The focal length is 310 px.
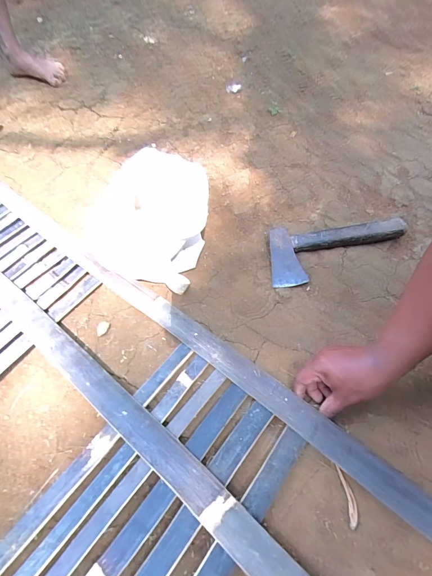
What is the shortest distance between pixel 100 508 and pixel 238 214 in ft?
1.89

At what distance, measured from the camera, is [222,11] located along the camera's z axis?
1286 millimetres

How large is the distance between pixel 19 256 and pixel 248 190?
20.40 inches

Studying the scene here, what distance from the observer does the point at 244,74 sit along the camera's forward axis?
3.385ft

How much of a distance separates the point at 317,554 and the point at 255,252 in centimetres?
47.6

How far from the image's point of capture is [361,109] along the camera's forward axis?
0.84 metres

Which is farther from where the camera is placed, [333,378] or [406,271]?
[406,271]

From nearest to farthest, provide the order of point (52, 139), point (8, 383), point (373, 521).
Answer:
1. point (373, 521)
2. point (8, 383)
3. point (52, 139)

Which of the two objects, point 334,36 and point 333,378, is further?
point 334,36

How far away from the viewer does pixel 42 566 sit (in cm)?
37.2

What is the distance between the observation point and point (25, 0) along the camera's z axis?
1494 millimetres

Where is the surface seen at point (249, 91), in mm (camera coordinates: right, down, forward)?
(102, -595, 953)

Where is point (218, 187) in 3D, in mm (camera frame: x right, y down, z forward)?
(6, -241, 752)

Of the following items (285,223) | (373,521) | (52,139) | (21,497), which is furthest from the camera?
(52,139)

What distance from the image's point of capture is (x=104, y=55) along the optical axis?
1.12 meters

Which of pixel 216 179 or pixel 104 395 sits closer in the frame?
pixel 104 395

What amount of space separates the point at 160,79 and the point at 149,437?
106.8cm

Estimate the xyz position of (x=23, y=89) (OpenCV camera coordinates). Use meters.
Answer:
(-0.641, -0.662, 1.045)

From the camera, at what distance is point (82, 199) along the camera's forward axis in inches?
29.76

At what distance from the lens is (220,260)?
0.63 meters

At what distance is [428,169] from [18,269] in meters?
0.90

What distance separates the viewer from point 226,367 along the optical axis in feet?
1.59

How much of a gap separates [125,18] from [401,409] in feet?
5.28
